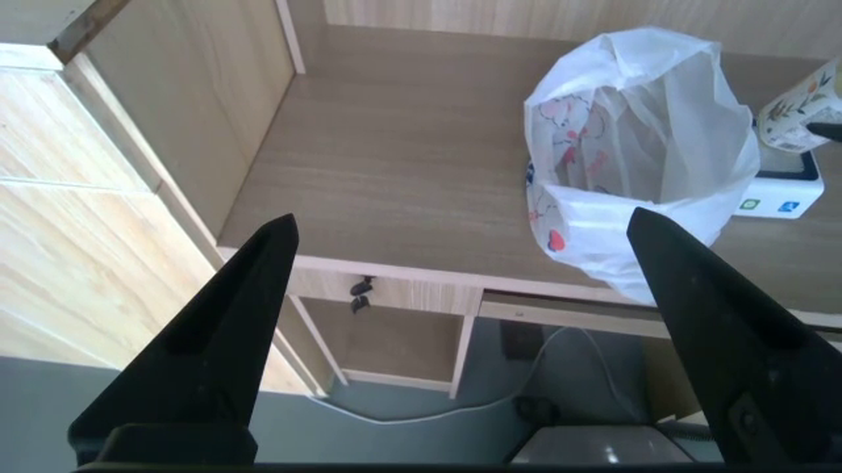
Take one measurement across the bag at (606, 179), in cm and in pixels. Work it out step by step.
Actual size ~ 29.1 cm
Opposite edges: (540, 246), (720, 67)
Size in pixels = sqrt((720 - 540)**2 + (246 - 67)**2) = 254 px
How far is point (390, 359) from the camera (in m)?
1.043
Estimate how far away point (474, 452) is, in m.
1.042
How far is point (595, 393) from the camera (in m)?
1.110
